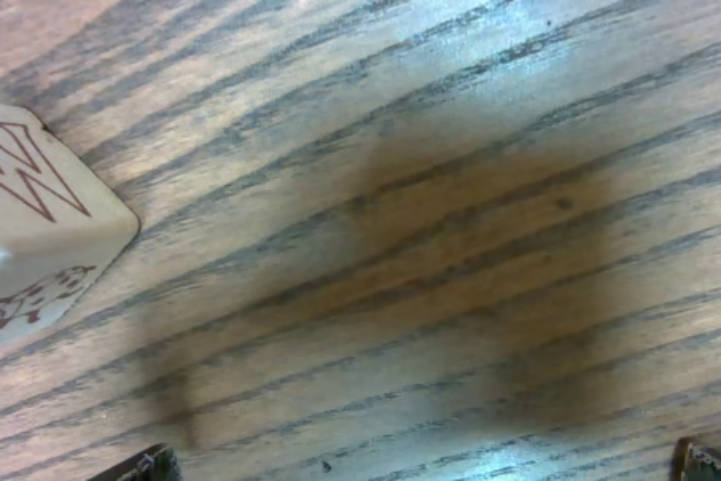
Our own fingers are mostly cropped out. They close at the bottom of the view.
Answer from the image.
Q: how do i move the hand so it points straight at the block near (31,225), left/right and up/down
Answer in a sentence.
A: To aim the arm at the block near (31,225), jog it 5.7 centimeters to the left and 4.8 centimeters up.
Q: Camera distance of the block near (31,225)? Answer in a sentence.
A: From the look of it, the block near (31,225) is 7.3 centimeters from the camera.
